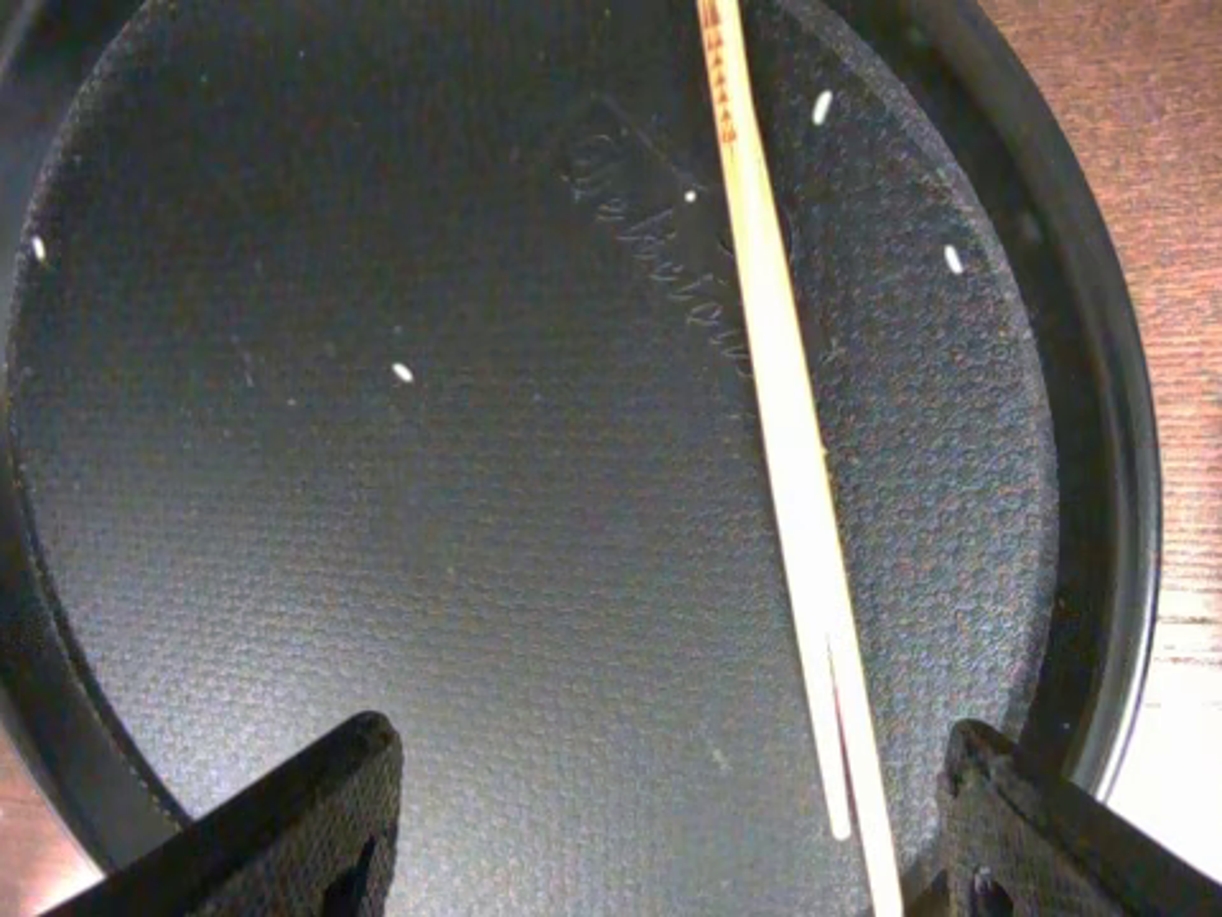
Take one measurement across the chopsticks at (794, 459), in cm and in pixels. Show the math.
True span ≈ 1.4 cm
Edges: (767, 464), (827, 453)
Span in pixels = √((827 - 767)² + (464 - 453)²) = 61 px
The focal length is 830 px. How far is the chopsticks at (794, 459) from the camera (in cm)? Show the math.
Depth = focal length × true span / span in pixels = 830 × 1.4 / 61 = 19.0 cm
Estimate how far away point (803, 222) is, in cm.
18.8
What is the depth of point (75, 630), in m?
0.291
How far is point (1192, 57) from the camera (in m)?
0.163
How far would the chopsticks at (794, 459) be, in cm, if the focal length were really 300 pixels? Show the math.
Depth = focal length × true span / span in pixels = 300 × 1.4 / 61 = 6.9 cm
